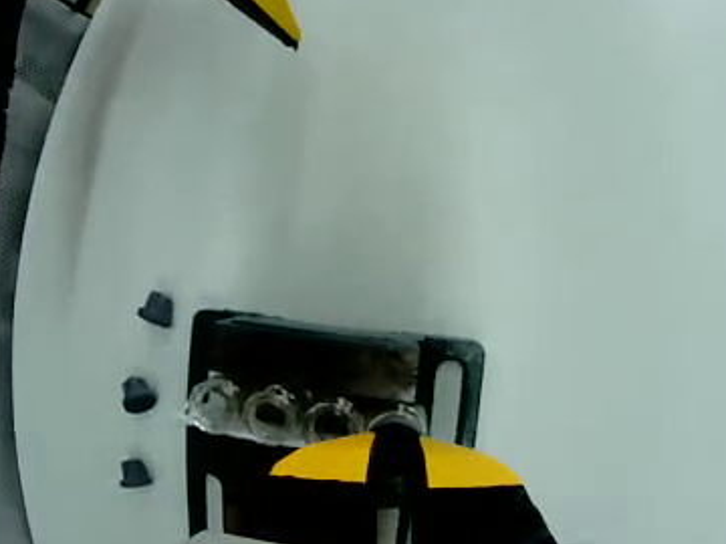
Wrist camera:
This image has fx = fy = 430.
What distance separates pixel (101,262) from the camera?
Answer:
approx. 215 mm
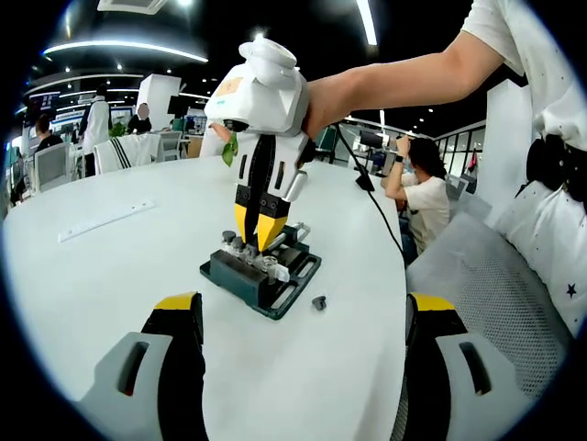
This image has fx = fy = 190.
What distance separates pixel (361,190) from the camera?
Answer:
approx. 991 mm
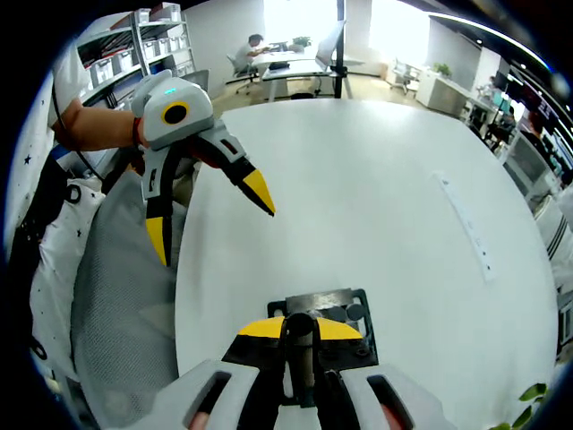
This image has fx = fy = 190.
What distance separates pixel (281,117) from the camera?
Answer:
approx. 519 mm
